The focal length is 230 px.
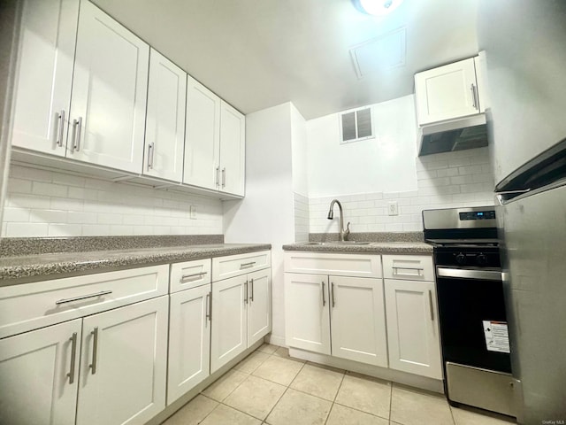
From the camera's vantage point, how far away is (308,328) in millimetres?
1787

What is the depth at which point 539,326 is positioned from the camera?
1.39 ft

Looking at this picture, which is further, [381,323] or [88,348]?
[381,323]

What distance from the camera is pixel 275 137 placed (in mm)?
2336

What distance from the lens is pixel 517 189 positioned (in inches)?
21.2

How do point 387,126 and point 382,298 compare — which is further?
point 387,126

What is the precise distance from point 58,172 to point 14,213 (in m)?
0.29

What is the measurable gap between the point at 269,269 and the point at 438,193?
1618mm

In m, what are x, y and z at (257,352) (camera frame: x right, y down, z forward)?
(-0.21, 1.18, 1.96)

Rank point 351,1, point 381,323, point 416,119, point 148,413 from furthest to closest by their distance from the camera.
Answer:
point 416,119 > point 381,323 > point 351,1 > point 148,413

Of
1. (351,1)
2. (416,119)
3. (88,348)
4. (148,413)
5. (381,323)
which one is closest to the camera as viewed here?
(88,348)

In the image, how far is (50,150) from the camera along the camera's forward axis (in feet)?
3.62

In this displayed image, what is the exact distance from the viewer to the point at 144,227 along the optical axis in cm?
174

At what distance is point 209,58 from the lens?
5.66ft

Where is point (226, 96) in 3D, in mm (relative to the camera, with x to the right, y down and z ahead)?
(-522, -1073, 2176)

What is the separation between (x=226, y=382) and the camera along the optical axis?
5.12 feet

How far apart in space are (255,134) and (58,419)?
2301mm

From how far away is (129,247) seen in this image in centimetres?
158

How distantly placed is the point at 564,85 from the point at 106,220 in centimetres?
196

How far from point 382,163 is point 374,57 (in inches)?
35.0

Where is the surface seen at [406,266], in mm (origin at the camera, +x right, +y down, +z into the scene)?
(799, 347, 1517)

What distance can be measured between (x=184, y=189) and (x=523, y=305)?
200 centimetres
